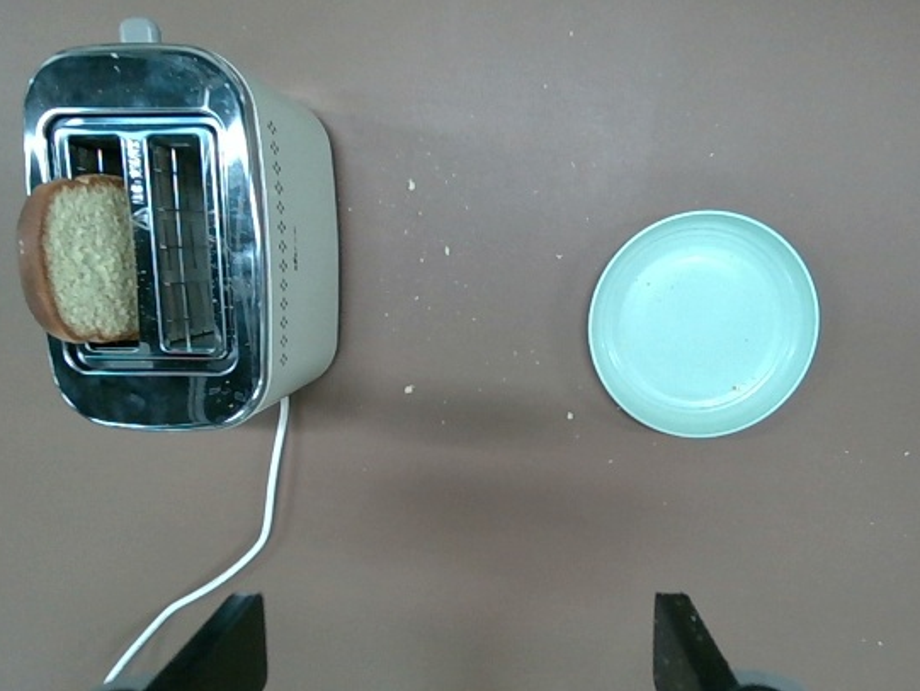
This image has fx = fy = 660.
Query: Which side of the blue plate at pixel (704,312) would you tap to send it away from the middle of the picture, right or left?
Result: Left
Query: When resizing the outline of the blue plate at pixel (704,312) to match the bread at pixel (77,247), would a scale factor above 1 be an error?
Result: Yes
Query: If I'm setting the bread at pixel (77,247) down, will it need more room than the blue plate at pixel (704,312)?
Result: No
Query: After mirroring the image horizontally, which of the two has the larger x coordinate, the bread at pixel (77,247) or the toaster at pixel (223,162)?
Result: The bread
Query: Which way would you flick the toaster at pixel (223,162), left or right from the camera's view, to shrink its gap to the bread at pixel (77,247)?
Result: Left
Query: If this image were displayed mirrored, would the blue plate at pixel (704,312) show up on the left or right half?
Result: Left
